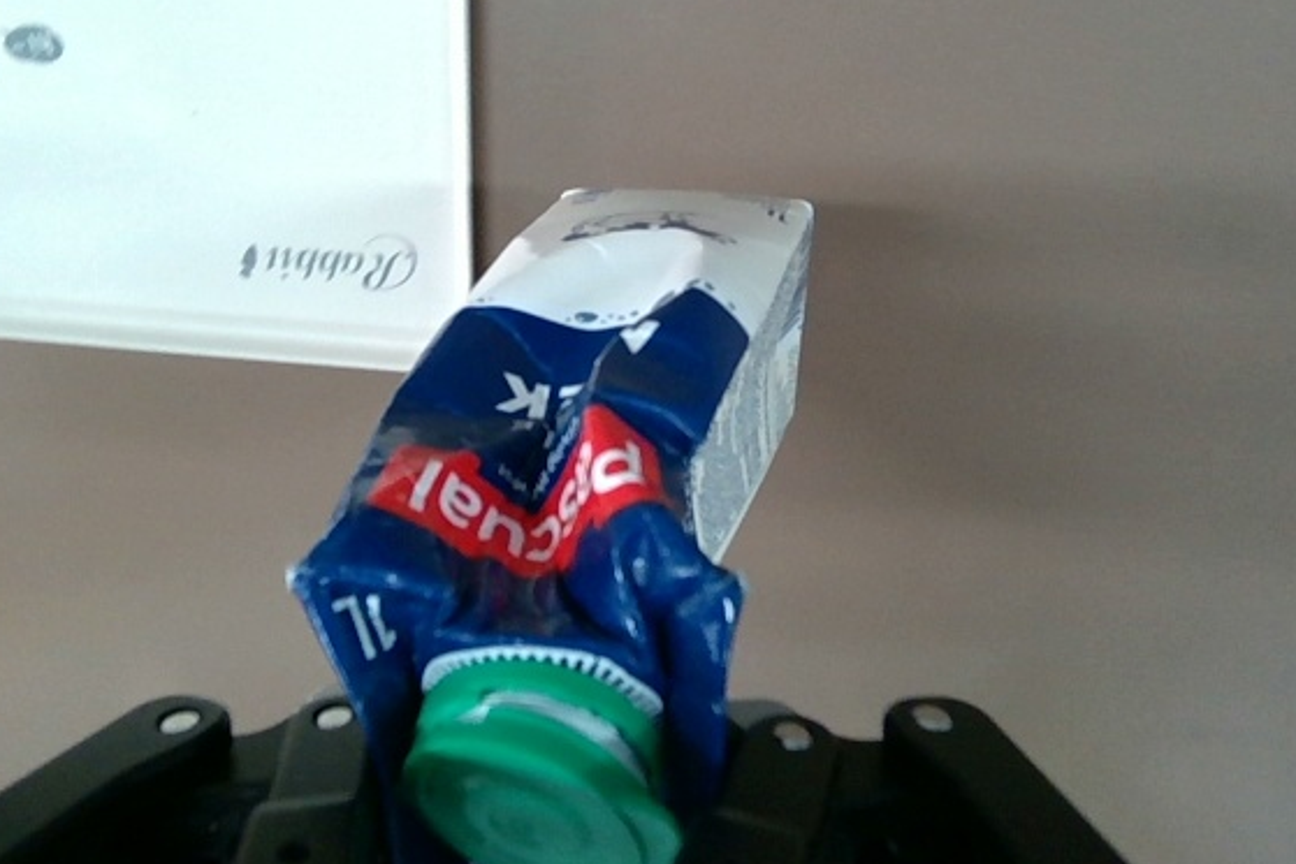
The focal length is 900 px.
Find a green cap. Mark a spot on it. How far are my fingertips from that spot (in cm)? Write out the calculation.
Where the fingertips would meet: at (546, 654), depth ≈ 16.4 cm
Green cap: at (536, 763), depth ≈ 9.0 cm
Ahead = object depth - fingertip depth = 9.0 - 16.4 = -7.4 cm
Right of the fingertips ≈ 0.4 cm
Down from the fingertips ≈ -1.6 cm
Straight-line distance = √(ahead² + right² + down²) = √((-7.4)² + 0.4² + (-1.6)²) = 7.6 cm
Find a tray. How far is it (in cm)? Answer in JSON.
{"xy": [165, 70], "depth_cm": 39.9}
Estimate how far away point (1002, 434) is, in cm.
41.2
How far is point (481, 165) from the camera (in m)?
0.397
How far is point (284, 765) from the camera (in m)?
0.103
